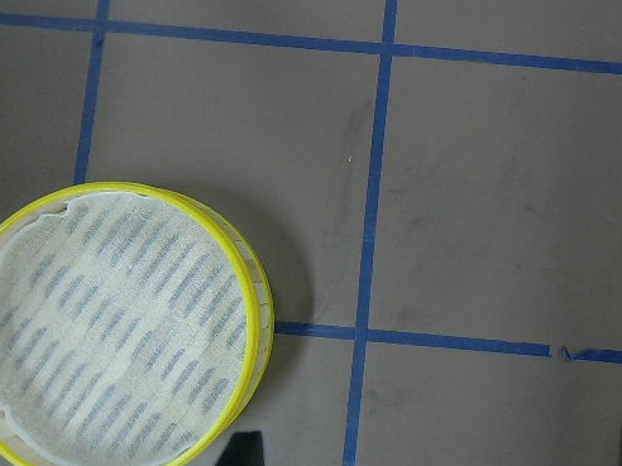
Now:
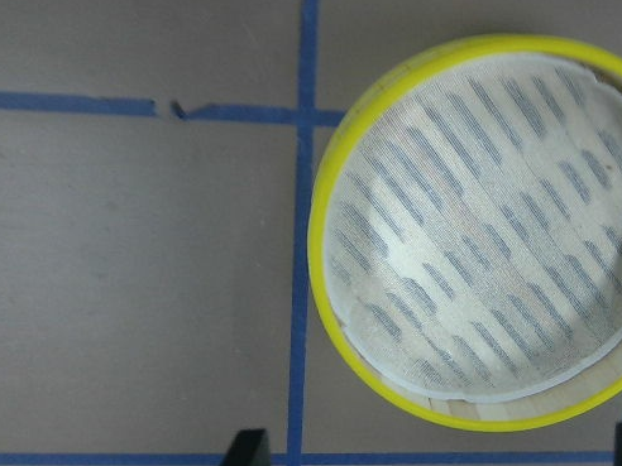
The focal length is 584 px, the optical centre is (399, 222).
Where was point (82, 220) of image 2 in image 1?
[490, 431]
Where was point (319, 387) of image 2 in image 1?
out of view
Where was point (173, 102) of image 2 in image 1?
[563, 347]
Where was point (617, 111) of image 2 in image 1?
out of view
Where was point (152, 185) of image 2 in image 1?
[542, 406]
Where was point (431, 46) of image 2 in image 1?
out of view
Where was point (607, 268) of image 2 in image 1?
out of view
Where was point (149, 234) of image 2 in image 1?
[536, 444]
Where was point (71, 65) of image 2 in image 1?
[499, 321]
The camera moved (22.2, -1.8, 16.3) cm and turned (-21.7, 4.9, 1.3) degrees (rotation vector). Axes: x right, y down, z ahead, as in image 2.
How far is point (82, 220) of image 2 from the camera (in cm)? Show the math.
Match in image 1: (490, 431)
Lens distortion: small
Corrected for the turn = (490, 431) rotated by (21.7, -4.9, -1.3) degrees = (437, 199)
Disparity in x = 437 - 82 = 355 px
Pixels from centre = 437 - 399 = 38 px
Depth = (focal length * move right - pixels from centre * move ahead) / disparity = (584 * 22.2 - 38 * 16.3) / 355 = (12964.8 - 619.4) / 355 = 12345.4 / 355 = 34.8 cm
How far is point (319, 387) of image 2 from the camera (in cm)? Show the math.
Match in image 1: out of view, so can't triangulate
Depth by eye ≈ 39.8 cm
